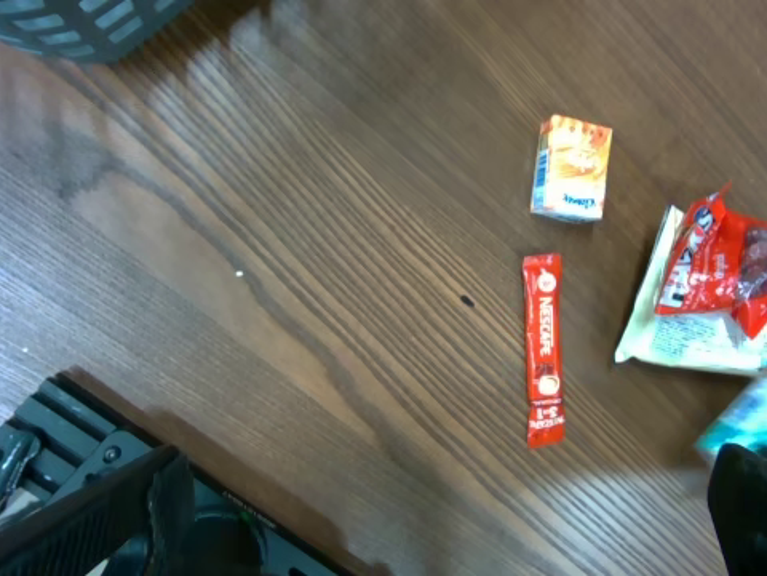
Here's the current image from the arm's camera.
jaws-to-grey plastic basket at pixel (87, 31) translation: left 19.0 cm, then up 7.5 cm, then forward 22.9 cm
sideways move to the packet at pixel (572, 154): right 9.3 cm
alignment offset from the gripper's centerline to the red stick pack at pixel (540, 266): right 7.1 cm, then down 9.3 cm
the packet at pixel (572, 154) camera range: 39.7 cm
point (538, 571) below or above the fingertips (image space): below
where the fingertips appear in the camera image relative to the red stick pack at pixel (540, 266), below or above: below
